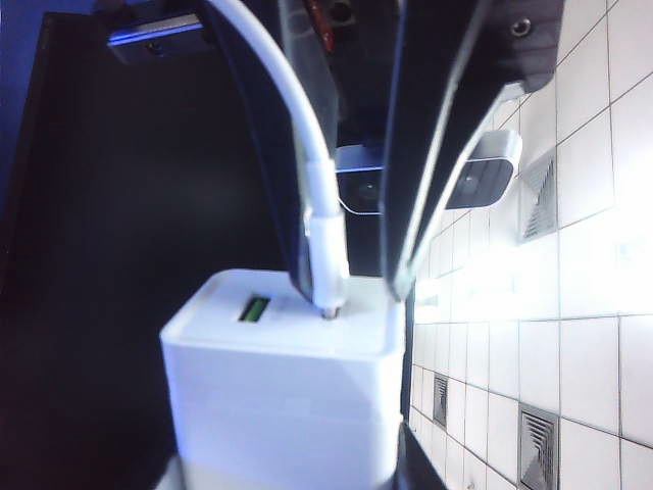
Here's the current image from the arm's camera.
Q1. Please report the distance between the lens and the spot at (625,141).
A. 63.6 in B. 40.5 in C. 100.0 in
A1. C

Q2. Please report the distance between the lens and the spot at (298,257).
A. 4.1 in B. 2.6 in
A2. A

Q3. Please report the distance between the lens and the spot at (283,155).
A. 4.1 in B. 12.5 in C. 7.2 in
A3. A

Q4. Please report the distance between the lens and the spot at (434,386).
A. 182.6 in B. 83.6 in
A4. A

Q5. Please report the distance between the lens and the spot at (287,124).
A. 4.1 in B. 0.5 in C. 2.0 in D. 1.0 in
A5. A

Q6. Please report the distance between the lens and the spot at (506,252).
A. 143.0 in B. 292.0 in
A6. A

